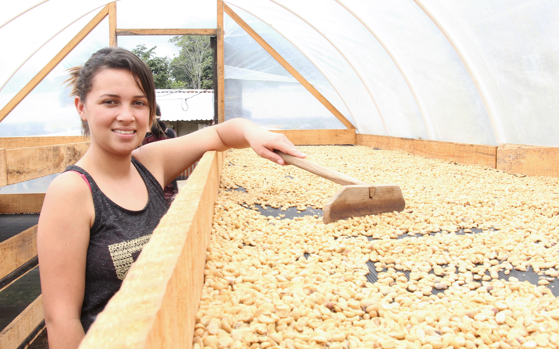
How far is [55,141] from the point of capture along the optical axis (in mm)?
6105

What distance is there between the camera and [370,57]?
5.49 m

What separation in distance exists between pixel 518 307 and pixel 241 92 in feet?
22.7

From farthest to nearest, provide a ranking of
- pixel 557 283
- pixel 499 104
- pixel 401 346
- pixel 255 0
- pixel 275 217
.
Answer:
1. pixel 255 0
2. pixel 499 104
3. pixel 275 217
4. pixel 557 283
5. pixel 401 346

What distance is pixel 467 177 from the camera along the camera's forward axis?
298 cm

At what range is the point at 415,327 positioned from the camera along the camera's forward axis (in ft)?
2.77

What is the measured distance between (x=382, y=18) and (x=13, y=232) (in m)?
5.29

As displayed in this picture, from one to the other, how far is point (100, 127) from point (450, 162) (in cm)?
373

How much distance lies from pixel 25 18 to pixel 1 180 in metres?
4.57

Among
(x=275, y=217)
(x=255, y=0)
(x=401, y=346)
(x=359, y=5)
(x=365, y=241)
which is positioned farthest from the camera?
(x=255, y=0)

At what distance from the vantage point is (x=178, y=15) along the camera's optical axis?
7109 mm

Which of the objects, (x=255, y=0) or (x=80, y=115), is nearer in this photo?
(x=80, y=115)

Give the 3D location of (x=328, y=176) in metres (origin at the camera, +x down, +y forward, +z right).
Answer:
(0.01, 1.91, 0.27)

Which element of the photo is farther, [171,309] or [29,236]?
[29,236]

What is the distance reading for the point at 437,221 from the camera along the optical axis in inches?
67.2

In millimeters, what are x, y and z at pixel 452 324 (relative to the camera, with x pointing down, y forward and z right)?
(364, 851, 420)

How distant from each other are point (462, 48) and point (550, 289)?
3305 mm

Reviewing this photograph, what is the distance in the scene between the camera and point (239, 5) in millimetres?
6648

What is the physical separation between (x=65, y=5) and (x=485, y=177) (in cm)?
627

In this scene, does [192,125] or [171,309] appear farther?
[192,125]

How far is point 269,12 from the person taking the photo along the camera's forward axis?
6.34 meters

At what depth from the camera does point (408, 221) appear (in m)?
1.69

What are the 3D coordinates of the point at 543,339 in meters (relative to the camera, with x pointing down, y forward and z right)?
(0.38, 0.80, 0.60)
